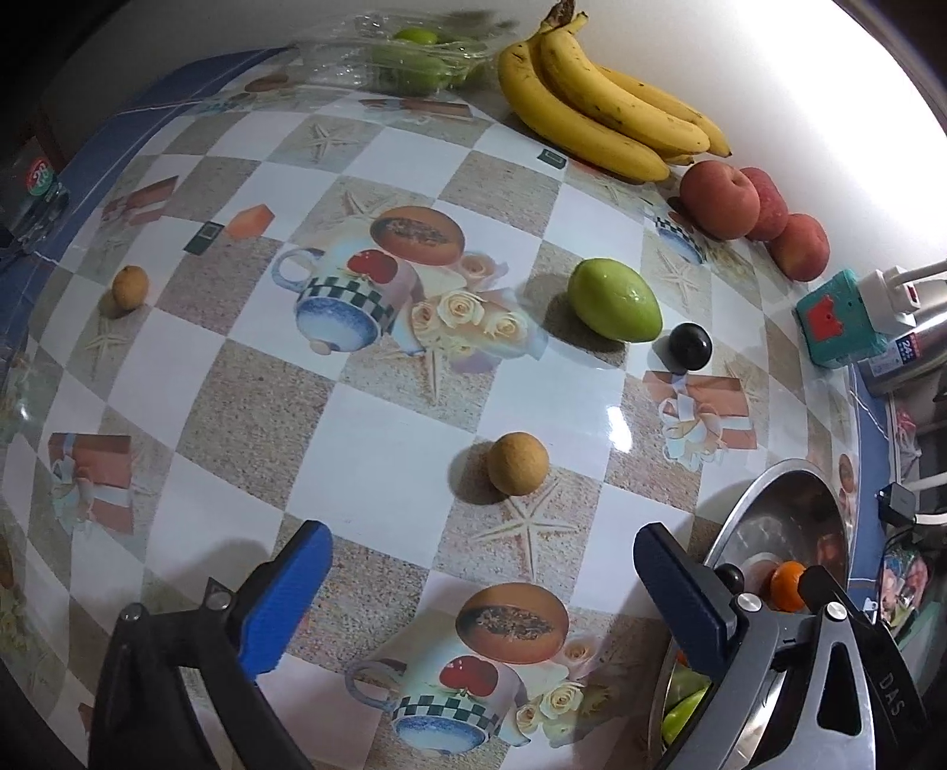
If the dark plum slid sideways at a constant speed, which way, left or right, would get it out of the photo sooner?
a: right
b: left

a

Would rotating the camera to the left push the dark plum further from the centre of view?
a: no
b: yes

b

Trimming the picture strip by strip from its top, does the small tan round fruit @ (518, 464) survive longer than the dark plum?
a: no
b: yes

b

